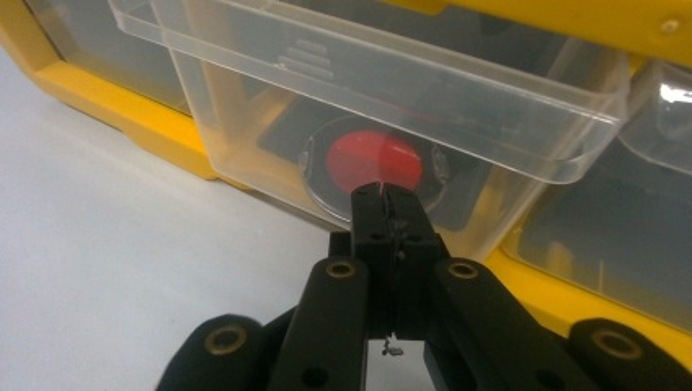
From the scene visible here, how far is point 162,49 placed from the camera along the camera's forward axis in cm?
14.3

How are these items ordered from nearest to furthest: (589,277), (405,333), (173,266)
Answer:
(405,333) → (589,277) → (173,266)

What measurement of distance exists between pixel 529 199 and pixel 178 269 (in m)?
0.14

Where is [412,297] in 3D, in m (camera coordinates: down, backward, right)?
(0.022, -0.075, 0.014)

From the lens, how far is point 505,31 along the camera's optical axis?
7.8 centimetres

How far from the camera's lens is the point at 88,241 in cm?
15.6

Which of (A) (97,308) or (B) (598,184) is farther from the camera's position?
(A) (97,308)

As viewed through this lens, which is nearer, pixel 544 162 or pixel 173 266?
pixel 544 162

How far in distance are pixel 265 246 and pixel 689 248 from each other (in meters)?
0.14

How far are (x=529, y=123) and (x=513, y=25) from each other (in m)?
0.03

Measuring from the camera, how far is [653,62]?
0.07 m

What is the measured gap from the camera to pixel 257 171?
0.16 m

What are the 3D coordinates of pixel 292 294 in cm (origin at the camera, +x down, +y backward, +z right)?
(4.1, -14.6, -2.2)

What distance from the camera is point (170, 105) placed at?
0.564 feet

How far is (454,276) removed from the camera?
0.07 metres

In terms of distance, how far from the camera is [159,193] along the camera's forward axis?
17.4 centimetres

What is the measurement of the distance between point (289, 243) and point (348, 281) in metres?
0.10

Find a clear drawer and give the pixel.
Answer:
[392,123]

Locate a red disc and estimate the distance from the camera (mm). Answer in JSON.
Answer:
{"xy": [374, 160], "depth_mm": 108}
